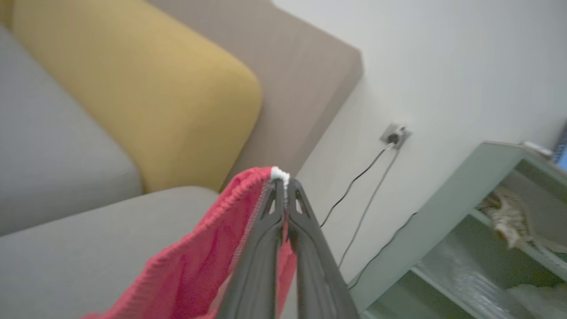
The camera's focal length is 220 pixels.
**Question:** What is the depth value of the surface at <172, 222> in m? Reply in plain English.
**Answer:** That's 0.478m.

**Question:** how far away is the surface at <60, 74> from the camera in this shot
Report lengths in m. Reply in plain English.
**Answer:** Roughly 0.543m.

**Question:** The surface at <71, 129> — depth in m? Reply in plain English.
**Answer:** About 0.541m from the camera.

